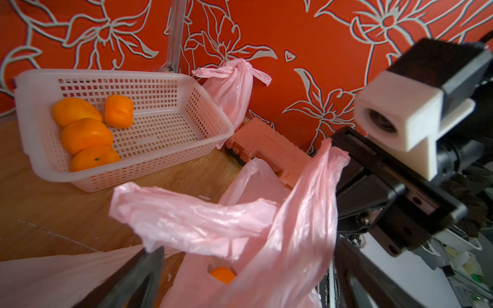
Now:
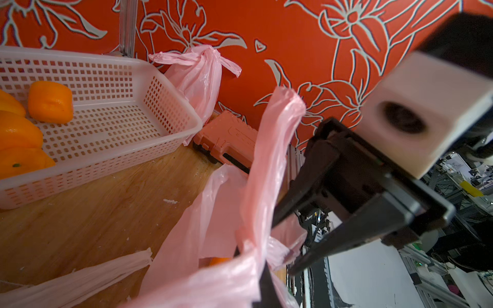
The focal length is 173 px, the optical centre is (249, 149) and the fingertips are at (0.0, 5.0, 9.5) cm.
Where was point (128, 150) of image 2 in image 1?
[173, 151]
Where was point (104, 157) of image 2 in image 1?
[155, 156]
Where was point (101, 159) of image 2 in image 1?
[152, 157]
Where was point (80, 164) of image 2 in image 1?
[138, 161]
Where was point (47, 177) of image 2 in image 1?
[117, 169]
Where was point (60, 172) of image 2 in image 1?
[125, 166]
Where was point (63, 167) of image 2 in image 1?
[126, 162]
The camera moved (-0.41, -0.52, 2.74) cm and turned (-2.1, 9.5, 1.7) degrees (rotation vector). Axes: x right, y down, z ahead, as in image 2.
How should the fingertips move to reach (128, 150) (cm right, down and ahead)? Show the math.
In image 1: (173, 151)
Lens distortion: small
Without the rotation = (173, 151) rotated by (2.1, -9.5, -1.7) degrees = (136, 147)
Shift in x = 136 - 128 = 8 px, too small to triangulate
Estimated depth ≈ 27.6 cm
Right of the camera = (x - centre x) * depth / focal length = (128 - 249) * 27.6 / 173 = -19.3 cm
Down from the camera = (y - centre y) * depth / focal length = (150 - 149) * 27.6 / 173 = 0.2 cm
Offset = (right, down, depth) - fingertips = (-19.3, 0.2, 27.6) - (0.0, 5.0, 9.5) = (-19.3, -4.8, 18.1) cm
Between the fingers? no
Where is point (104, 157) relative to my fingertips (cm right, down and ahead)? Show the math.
In image 1: (155, 156)
Lens distortion: small, but non-square pixels can throw off triangulation
Estimated depth ≈ 24.9 cm
Right of the camera = (x - centre x) * depth / focal length = (104 - 249) * 24.9 / 173 = -20.9 cm
Down from the camera = (y - centre y) * depth / focal length = (157 - 149) * 24.9 / 173 = 1.2 cm
Offset = (right, down, depth) - fingertips = (-20.9, 1.2, 24.9) - (0.0, 5.0, 9.5) = (-20.9, -3.8, 15.4) cm
Between the fingers? no
